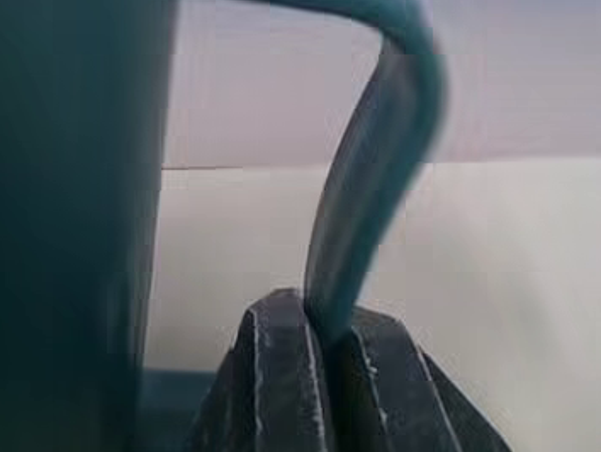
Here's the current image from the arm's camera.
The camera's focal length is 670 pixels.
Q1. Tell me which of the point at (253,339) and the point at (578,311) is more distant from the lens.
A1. The point at (578,311)

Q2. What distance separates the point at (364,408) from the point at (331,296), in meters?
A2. 0.015 m

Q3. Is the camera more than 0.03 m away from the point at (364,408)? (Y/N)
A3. Y

